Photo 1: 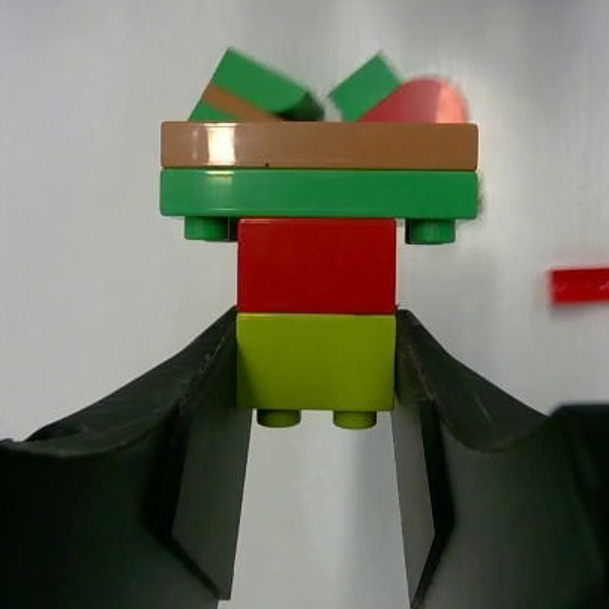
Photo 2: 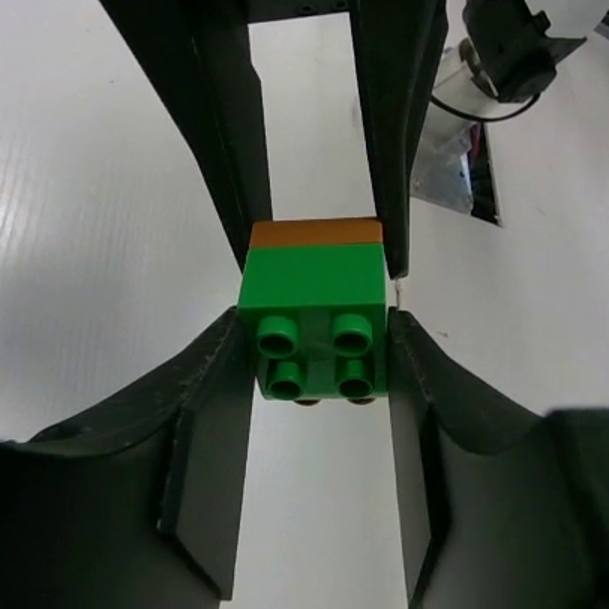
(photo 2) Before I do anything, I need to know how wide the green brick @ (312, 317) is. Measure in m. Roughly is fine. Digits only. 0.03
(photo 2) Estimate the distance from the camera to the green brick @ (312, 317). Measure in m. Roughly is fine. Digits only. 0.13
